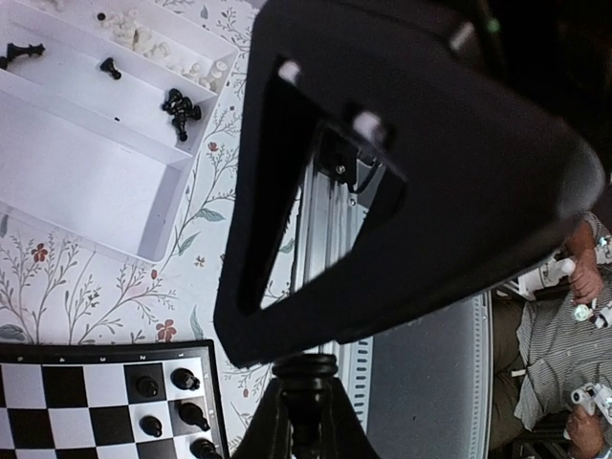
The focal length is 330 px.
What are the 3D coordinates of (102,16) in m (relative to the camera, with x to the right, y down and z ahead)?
(-0.219, -0.227, 0.259)

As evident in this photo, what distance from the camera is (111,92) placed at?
0.857 ft

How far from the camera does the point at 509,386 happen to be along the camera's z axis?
67.7cm

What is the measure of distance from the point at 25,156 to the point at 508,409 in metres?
1.025

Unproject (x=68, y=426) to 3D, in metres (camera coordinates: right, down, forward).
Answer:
(-0.168, 0.144, 0.160)

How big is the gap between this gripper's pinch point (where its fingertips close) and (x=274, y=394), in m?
0.018

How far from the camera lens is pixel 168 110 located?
29.5cm

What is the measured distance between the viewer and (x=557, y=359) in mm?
675

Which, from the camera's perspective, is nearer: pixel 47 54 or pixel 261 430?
pixel 261 430

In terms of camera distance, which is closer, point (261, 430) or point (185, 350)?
point (261, 430)

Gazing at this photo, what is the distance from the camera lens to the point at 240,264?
0.072 metres

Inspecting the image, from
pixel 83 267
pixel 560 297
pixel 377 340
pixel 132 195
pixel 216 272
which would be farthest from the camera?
pixel 560 297

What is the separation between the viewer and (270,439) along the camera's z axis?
6.0 centimetres

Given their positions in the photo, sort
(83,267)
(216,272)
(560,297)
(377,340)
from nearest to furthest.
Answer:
(83,267) → (216,272) → (377,340) → (560,297)

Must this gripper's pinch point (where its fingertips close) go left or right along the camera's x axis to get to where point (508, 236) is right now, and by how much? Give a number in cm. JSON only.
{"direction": "right", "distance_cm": 2.0}

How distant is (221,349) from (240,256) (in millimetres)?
234

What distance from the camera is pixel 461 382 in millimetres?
506

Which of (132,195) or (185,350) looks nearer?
(185,350)

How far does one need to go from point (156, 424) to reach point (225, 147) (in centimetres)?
27.0

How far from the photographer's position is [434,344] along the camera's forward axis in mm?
476

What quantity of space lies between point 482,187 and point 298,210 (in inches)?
13.57

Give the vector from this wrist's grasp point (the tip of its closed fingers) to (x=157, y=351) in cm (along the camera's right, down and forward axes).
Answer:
(-11.3, 4.6, 12.9)

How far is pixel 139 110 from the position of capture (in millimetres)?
277

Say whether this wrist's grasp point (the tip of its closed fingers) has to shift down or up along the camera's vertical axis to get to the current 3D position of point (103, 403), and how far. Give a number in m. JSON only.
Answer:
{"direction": "down", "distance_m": 0.078}

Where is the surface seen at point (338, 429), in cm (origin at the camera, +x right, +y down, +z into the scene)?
(0.8, 4.6, 6.4)

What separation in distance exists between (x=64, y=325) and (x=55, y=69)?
0.236 metres

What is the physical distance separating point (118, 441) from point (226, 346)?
0.202 meters
